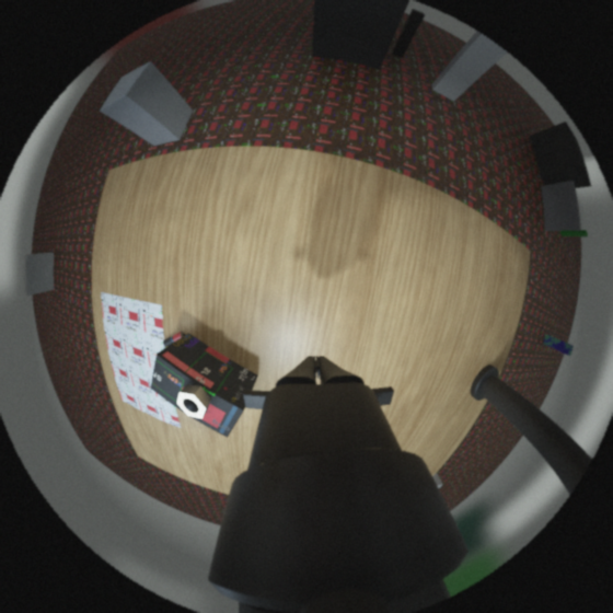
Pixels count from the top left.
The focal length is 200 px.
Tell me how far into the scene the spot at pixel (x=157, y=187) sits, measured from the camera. I'd estimate 24.5 centimeters.
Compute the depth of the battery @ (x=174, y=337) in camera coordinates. I'd say 28.6 centimeters.
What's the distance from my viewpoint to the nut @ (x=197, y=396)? Close to 20.1 centimeters.
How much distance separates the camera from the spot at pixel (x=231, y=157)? It's roughly 24.1 centimeters from the lens.
